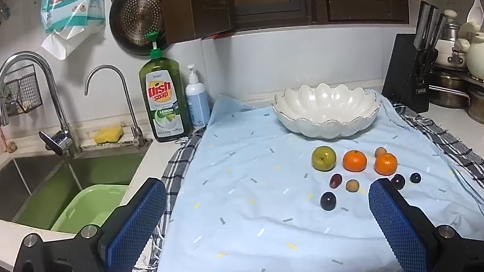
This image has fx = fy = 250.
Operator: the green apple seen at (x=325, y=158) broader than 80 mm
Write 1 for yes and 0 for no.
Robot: 0
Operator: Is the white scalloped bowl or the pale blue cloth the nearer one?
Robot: pale blue cloth
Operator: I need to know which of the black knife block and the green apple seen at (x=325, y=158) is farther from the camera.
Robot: black knife block
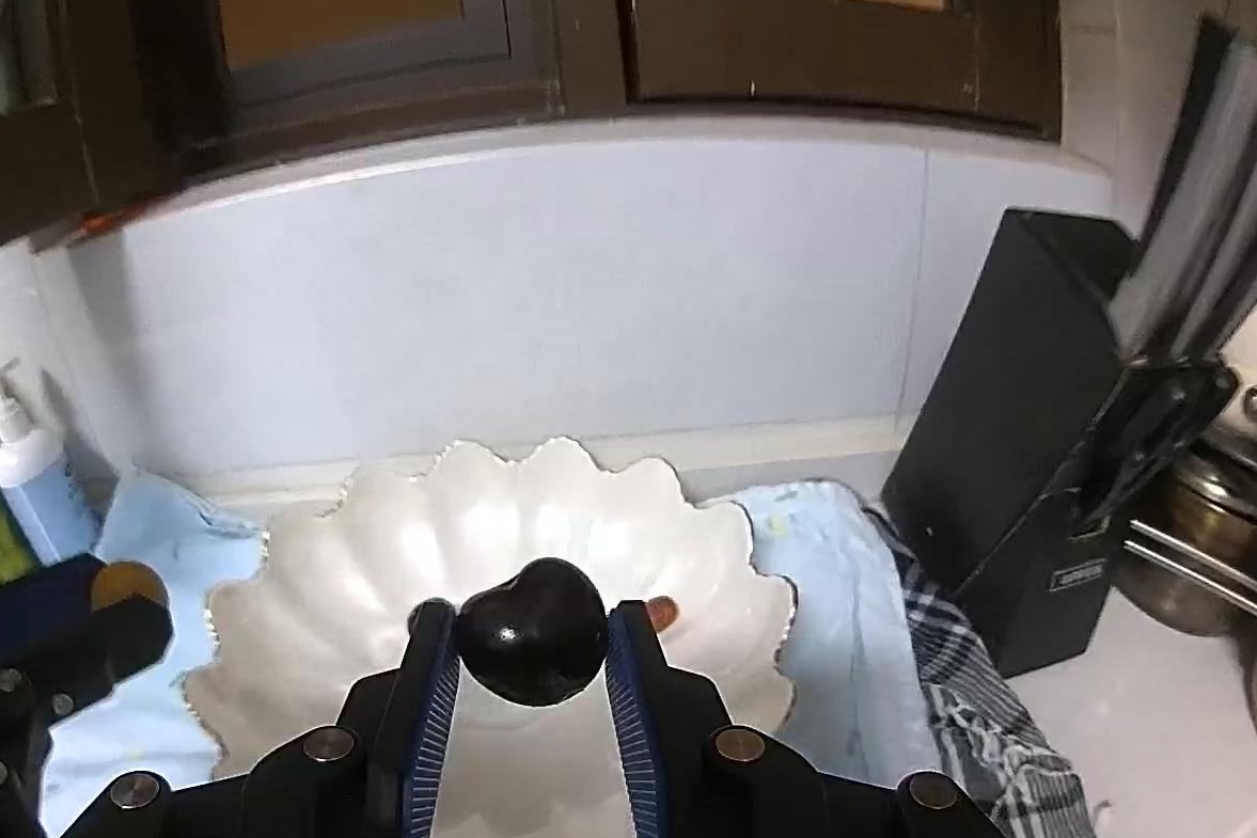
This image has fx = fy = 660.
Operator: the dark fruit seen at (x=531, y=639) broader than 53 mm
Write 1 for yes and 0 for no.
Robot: 0
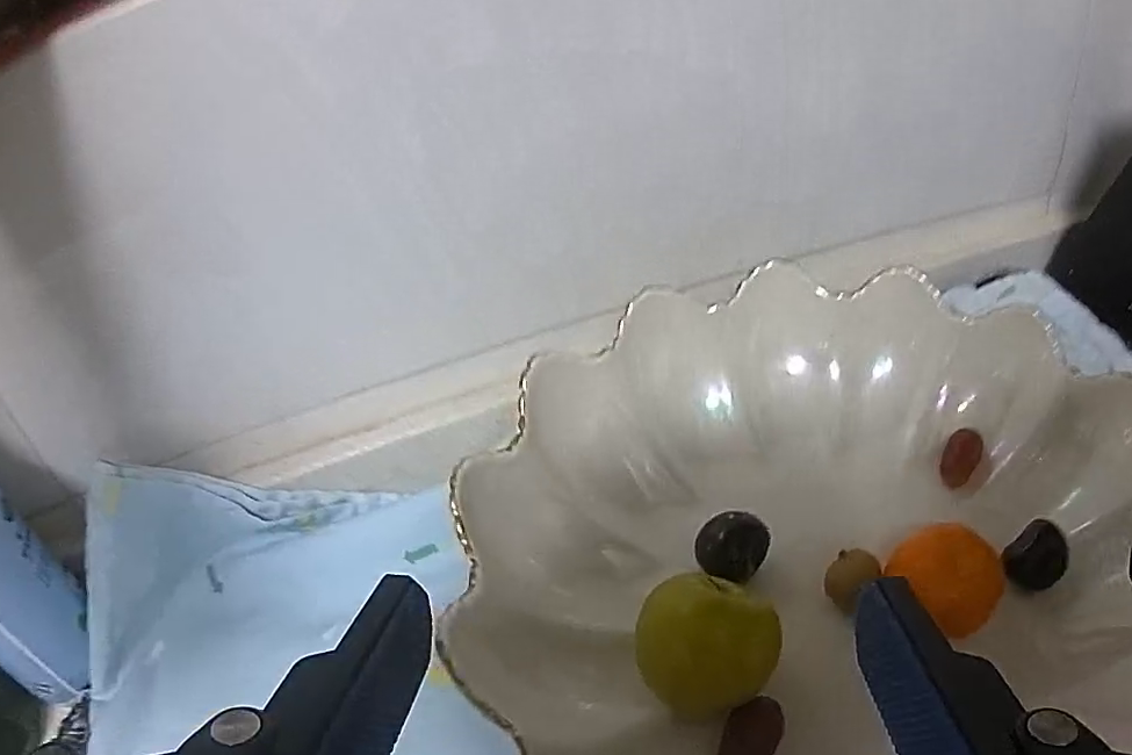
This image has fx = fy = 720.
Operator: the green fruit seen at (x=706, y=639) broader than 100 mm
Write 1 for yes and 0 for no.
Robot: 0
